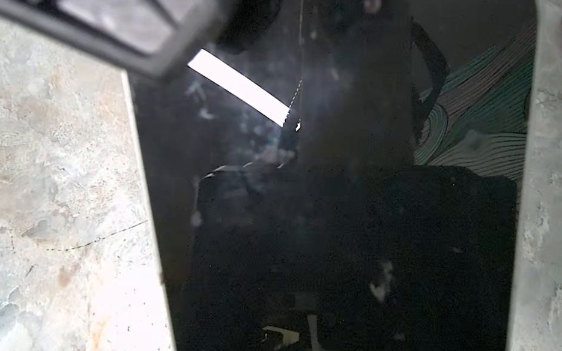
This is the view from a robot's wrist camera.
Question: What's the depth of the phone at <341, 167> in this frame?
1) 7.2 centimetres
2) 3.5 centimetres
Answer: 1

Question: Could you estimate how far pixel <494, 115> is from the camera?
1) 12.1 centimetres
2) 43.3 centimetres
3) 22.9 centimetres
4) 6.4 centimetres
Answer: 4

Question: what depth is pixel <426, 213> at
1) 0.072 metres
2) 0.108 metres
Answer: 1

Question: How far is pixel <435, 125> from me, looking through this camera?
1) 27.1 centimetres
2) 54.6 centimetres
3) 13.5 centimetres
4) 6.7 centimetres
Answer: 4

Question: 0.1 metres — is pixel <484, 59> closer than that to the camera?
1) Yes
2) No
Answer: 1

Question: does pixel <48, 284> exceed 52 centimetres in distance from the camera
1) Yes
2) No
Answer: 2

